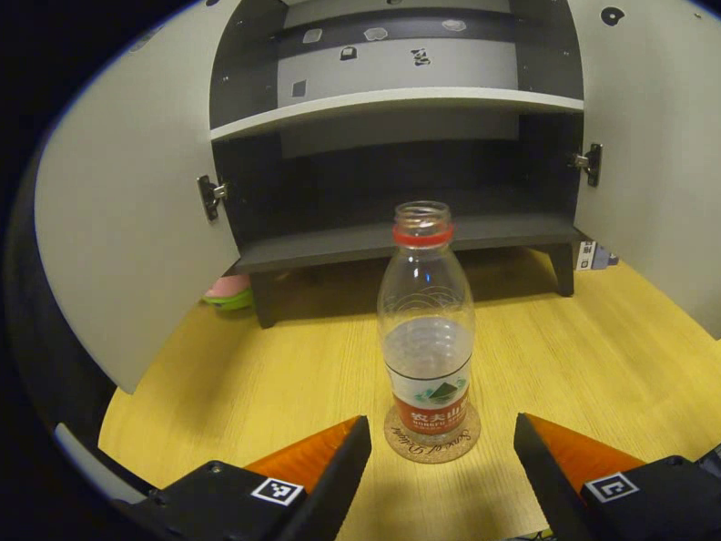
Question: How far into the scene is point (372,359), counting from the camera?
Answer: Roughly 34.3 cm from the viewpoint.

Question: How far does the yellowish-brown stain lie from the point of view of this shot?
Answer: This image doesn't seem to have a yellowish-brown stain in it.

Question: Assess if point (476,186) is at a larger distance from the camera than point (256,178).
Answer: Yes.

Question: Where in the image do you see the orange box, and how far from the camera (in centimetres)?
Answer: I don't see any orange box in this image.

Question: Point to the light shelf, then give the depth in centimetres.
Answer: (396,96), 25.3 cm

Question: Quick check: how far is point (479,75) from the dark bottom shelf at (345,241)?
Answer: Just about 46.1 cm.

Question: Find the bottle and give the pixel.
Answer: (425,319)

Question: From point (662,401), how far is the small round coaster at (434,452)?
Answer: Around 27.2 cm.

